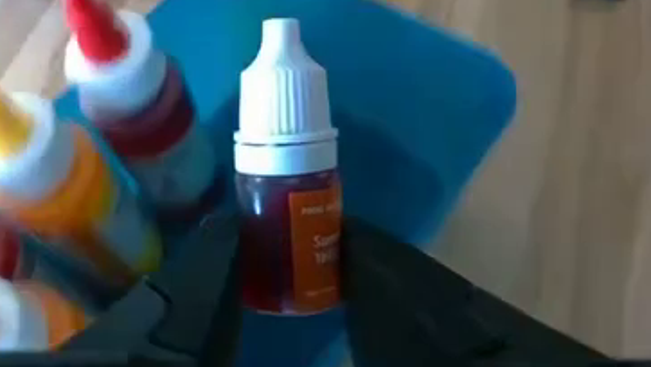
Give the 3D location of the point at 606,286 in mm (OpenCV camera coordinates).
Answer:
(99, 36, 225)

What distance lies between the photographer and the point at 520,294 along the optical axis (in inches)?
8.88

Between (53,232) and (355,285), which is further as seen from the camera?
(53,232)

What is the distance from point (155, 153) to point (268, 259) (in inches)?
4.41

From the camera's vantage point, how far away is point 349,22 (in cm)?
22.6

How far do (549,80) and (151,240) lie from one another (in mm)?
185

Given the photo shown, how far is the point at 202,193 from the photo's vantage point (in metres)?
0.230

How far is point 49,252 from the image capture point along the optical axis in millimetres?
183

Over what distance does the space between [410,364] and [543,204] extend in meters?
0.179

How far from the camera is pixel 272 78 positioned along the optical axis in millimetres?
96

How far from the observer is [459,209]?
24.3cm

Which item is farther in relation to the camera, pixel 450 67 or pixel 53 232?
pixel 450 67

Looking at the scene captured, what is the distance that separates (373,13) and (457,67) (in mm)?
37

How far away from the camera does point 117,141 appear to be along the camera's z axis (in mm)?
185

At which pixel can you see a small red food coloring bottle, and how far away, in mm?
(288,196), 96 mm

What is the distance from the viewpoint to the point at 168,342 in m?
0.060

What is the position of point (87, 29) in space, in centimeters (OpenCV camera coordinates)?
(-6.8, -4.4, 15.6)

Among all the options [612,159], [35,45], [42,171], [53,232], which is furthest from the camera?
[35,45]
